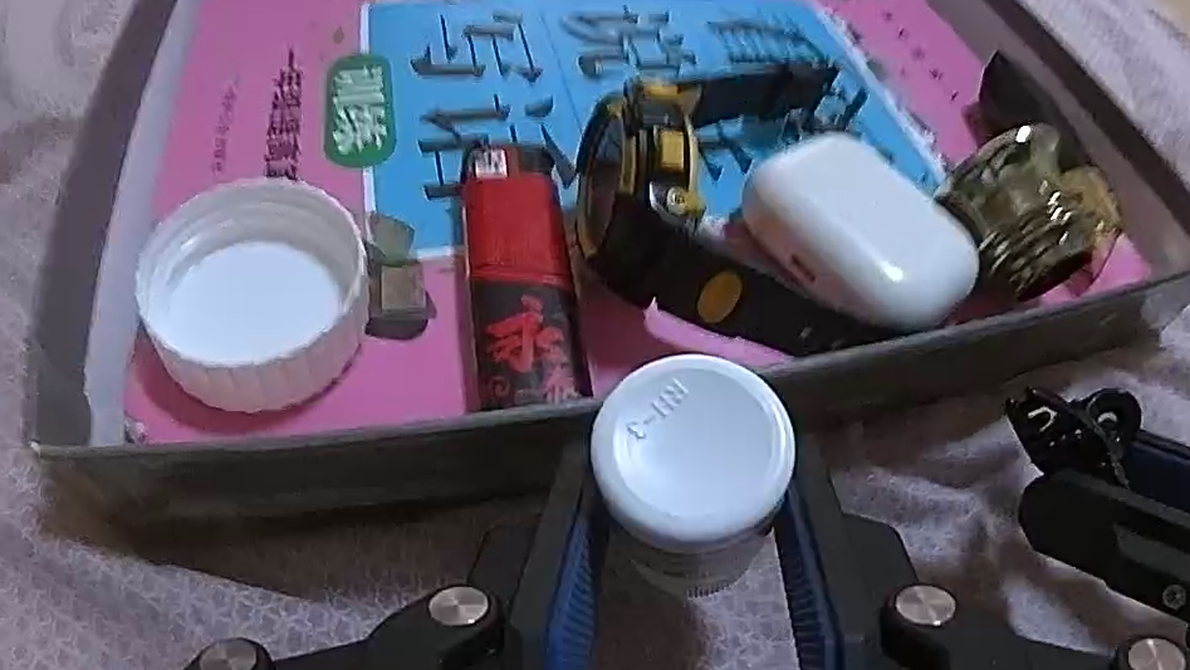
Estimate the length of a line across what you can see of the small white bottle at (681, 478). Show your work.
Physical span ≈ 2.8 cm
Edges: (612, 519), (788, 416)
Apparent span = √((788 - 612)² + (519 - 416)²) = 204 px
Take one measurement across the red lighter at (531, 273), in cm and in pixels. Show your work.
Physical span ≈ 2.2 cm
Edges: (467, 280), (571, 269)
Apparent span = √((571 - 467)² + (280 - 269)²) = 105 px
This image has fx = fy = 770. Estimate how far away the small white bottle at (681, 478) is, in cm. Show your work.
Distance = focal length · physical span / apparent span = 770 · 2.8 / 204 = 10.6 cm
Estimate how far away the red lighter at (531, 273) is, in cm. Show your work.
Distance = focal length · physical span / apparent span = 770 · 2.2 / 105 = 16.1 cm
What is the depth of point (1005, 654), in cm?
6.8
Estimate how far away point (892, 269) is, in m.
0.17
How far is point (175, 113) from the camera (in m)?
0.18
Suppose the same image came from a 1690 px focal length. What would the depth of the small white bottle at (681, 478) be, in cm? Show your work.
Distance = focal length · physical span / apparent span = 1690 · 2.8 / 204 = 23.2 cm
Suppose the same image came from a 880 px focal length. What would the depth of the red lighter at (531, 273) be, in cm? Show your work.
Distance = focal length · physical span / apparent span = 880 · 2.2 / 105 = 18.4 cm
